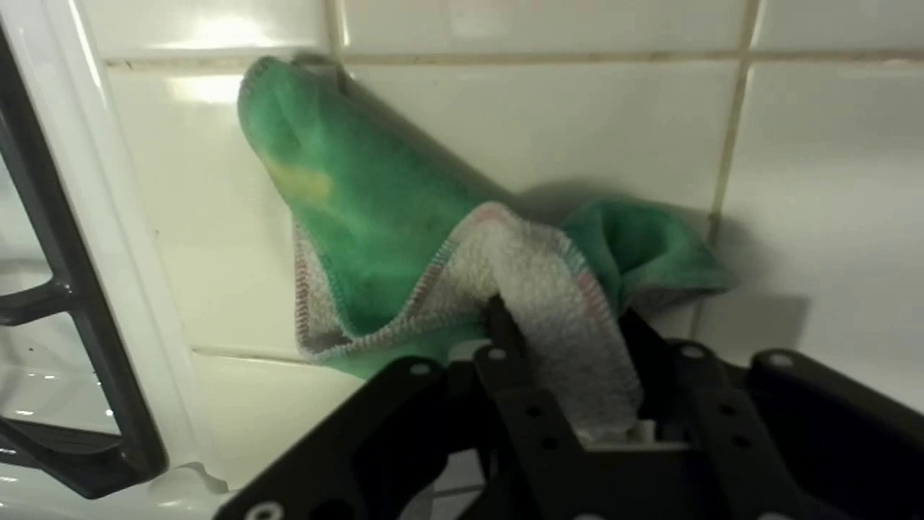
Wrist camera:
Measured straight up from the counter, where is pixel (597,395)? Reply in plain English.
Its height is 0.043 m.
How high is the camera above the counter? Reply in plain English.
The camera is at 0.156 m.
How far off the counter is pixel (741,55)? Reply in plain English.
It's 0.000 m up.
